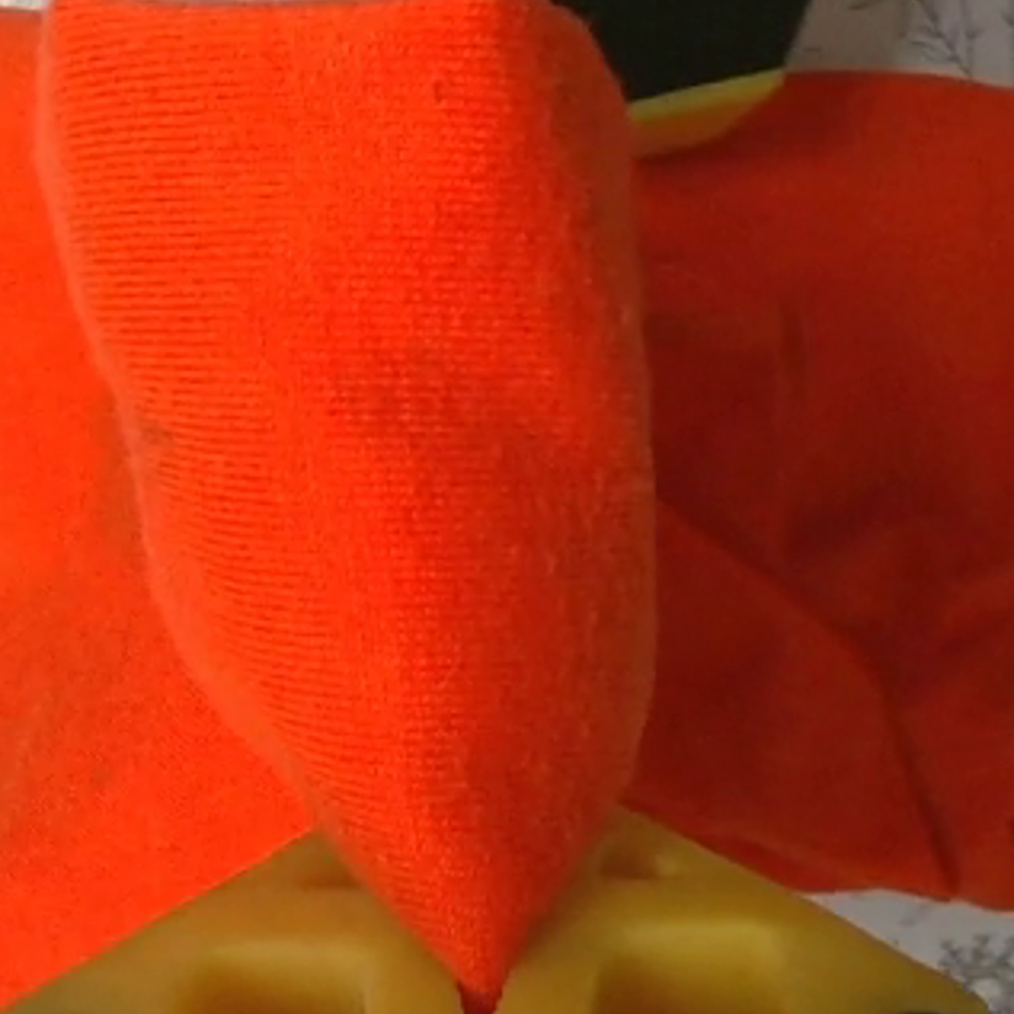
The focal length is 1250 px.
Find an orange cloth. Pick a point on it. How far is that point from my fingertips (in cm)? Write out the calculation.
Where the fingertips would meet: at (476, 877), depth ≈ 9.3 cm
Orange cloth: at (263, 532), depth ≈ 7.2 cm
Ahead = object depth - fingertip depth = 7.2 - 9.3 = -2.1 cm
Right of the fingertips ≈ -1.3 cm
Down from the fingertips ≈ -2.8 cm
Total distance = √(ahead² + right² + down²) = √((-2.1)² + (-1.3)² + (-2.8)²) = 3.7 cm
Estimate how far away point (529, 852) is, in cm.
7.1
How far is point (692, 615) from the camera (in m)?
0.23
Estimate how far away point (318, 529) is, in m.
0.07
